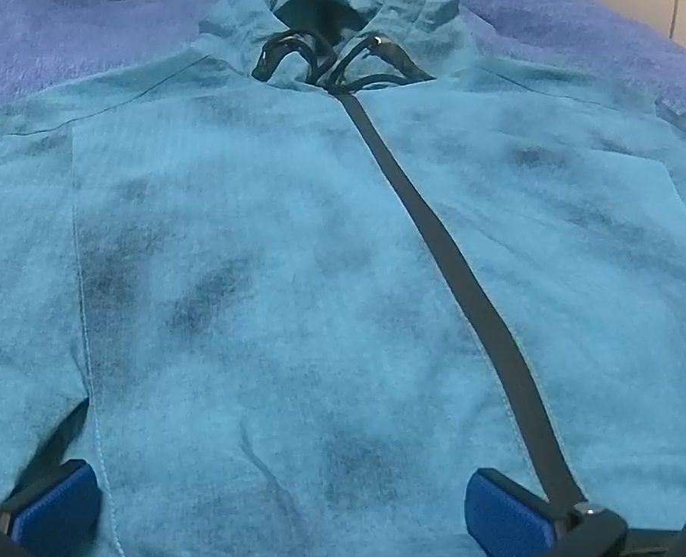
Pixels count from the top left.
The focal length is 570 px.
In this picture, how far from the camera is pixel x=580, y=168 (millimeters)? about 305 millimeters
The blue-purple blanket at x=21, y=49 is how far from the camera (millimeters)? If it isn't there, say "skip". about 669 millimeters
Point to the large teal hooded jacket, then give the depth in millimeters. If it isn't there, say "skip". x=251, y=256, 223 millimeters
